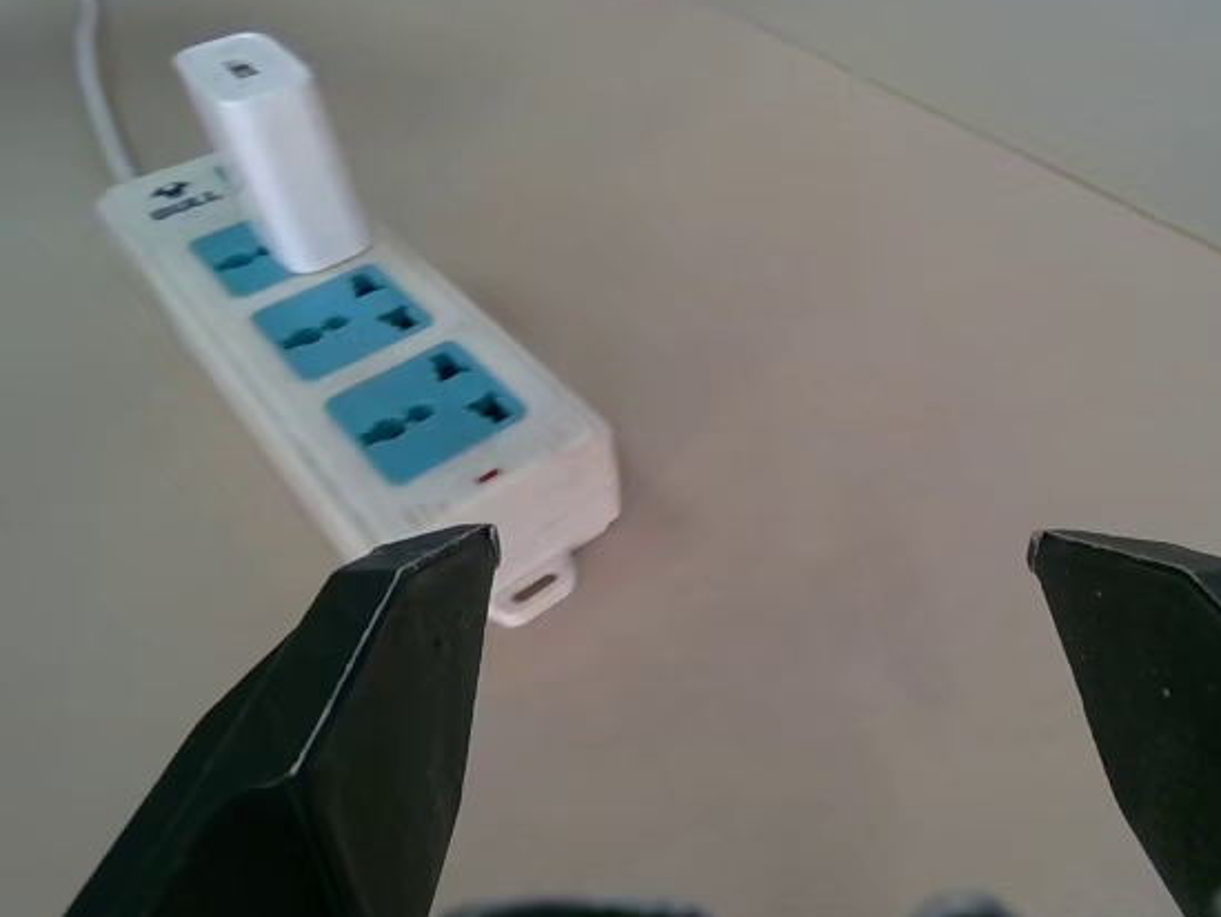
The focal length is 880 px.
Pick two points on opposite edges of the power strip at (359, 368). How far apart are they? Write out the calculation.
Physical size ~ 6.3 cm
Edge pixels: (275, 462), (442, 277)
Size in the image = sqrt((442 - 275)**2 + (462 - 277)**2) = 249 px
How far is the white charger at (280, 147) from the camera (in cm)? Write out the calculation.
Physical size ~ 2.7 cm
Edge pixels: (226, 172), (329, 125)
Size in the image = sqrt((329 - 226)**2 + (172 - 125)**2) = 113 px
Depth = focal length * physical size / size in the image = 880 * 2.7 / 113 = 21.0 cm
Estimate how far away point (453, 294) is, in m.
0.23
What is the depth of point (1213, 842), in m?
0.07
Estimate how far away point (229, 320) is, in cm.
21.8
